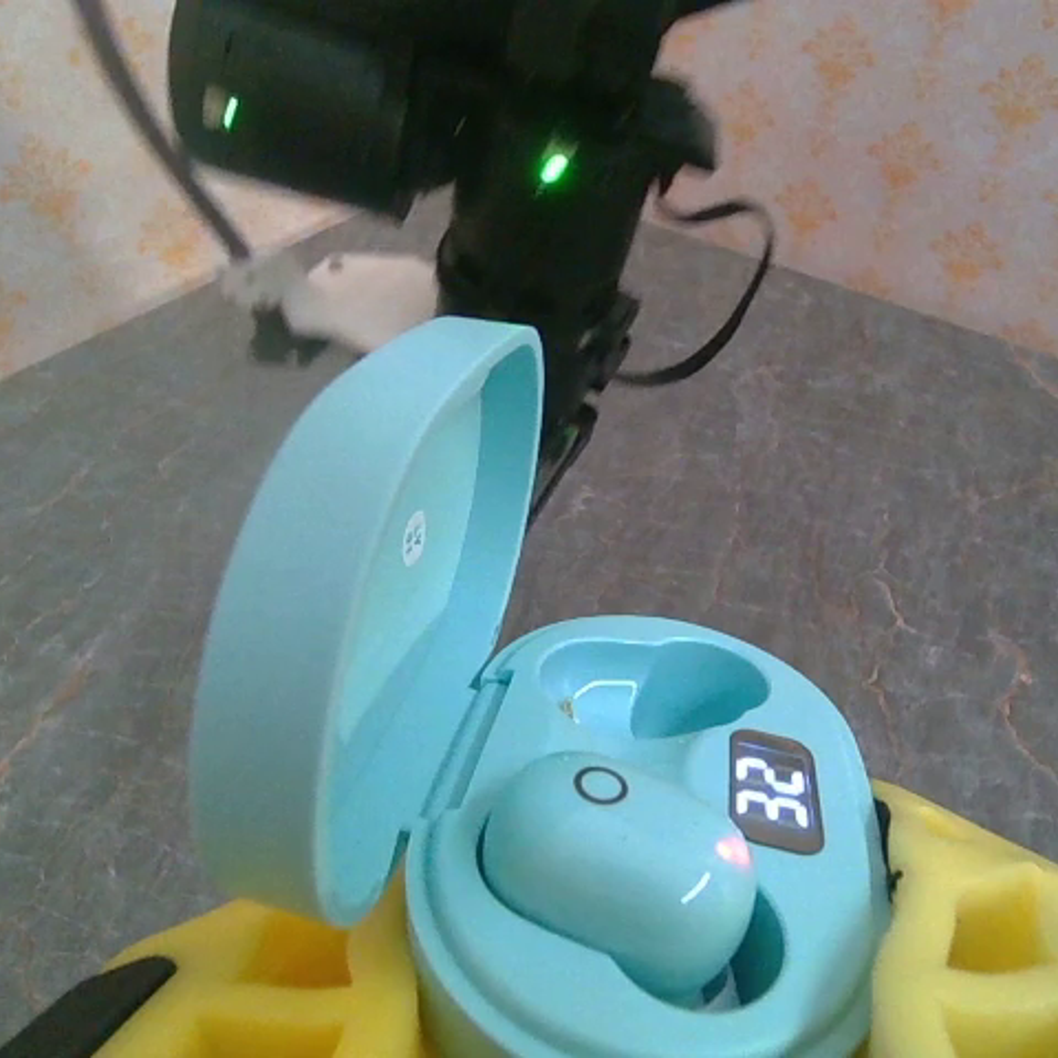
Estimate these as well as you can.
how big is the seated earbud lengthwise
21 mm
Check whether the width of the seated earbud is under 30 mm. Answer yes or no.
yes
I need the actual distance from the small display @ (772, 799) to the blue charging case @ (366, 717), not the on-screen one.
37 mm
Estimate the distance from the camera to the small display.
77 mm
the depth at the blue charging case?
77 mm
